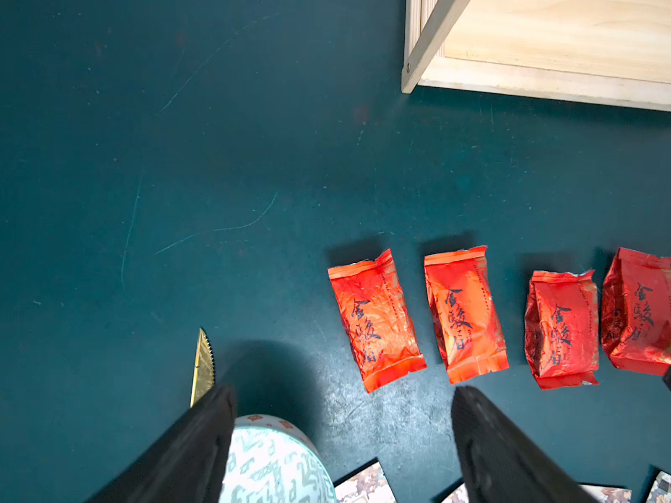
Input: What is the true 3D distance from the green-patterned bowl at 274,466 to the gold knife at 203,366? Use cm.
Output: 9.6
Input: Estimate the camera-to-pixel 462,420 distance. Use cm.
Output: 8.8
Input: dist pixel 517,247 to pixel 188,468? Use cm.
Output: 27.9
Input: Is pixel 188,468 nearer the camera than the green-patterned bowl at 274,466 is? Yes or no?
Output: yes
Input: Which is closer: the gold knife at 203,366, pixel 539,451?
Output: pixel 539,451
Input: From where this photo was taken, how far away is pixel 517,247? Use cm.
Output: 25.5
